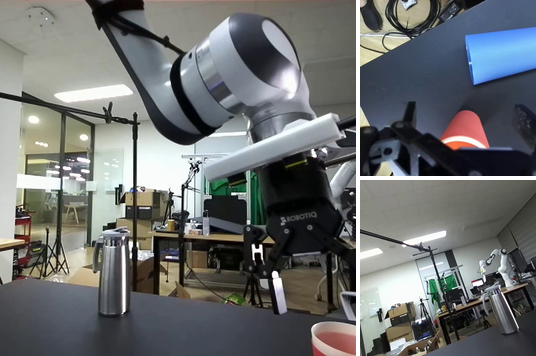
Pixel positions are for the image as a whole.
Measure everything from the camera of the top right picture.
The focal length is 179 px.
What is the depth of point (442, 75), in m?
0.38
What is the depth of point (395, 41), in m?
1.19
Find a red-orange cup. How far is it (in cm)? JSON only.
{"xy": [464, 127], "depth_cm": 27.2}
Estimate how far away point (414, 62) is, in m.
0.39
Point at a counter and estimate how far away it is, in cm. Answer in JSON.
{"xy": [420, 80], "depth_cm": 39.7}
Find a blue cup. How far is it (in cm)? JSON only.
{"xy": [518, 53], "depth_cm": 27.9}
